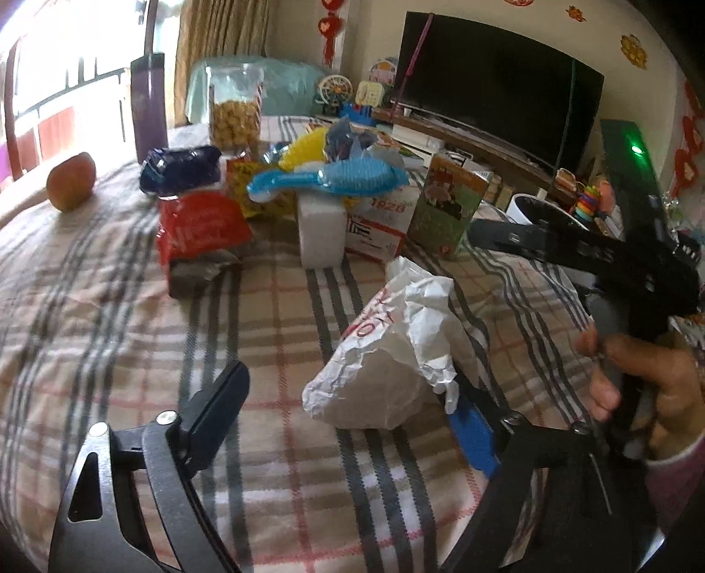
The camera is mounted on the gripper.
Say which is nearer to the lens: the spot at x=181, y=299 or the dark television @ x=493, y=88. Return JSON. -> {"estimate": "spot at x=181, y=299"}
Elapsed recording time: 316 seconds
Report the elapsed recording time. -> 316 seconds
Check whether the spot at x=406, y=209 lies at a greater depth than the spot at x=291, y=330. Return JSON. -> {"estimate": true}
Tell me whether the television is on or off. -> It looks off; the screen is dark.
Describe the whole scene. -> A table with a plaid cloth holds a crumpled white bag near a black gripper, with packets, boxes, a blue brush-like item, a jar and a round reddish fruit further back. A hand on the right holds a black device with a green light. Behind the table are a dark television, a curtain, a bright window and red decorations on the wall.
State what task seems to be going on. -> A gripper seems to be picking up or putting down a crumpled white paper bag on a table.
